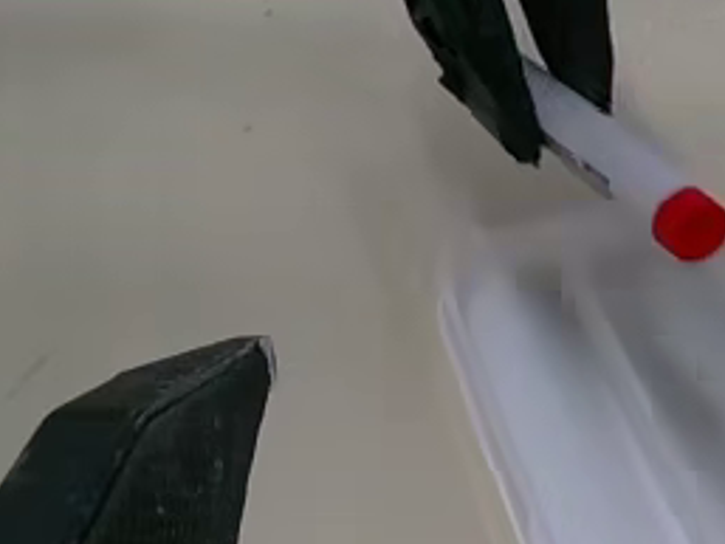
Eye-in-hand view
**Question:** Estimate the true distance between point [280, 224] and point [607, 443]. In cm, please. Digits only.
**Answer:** 13.1

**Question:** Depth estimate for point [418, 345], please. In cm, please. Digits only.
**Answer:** 31.7

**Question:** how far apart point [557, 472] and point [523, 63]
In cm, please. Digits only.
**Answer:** 10.3

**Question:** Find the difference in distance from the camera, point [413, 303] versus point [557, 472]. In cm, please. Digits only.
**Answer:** 5.2

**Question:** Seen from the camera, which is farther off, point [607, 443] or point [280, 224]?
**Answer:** point [280, 224]

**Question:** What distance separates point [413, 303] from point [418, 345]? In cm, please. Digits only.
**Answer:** 1.6

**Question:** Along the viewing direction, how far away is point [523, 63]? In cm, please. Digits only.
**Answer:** 27.6

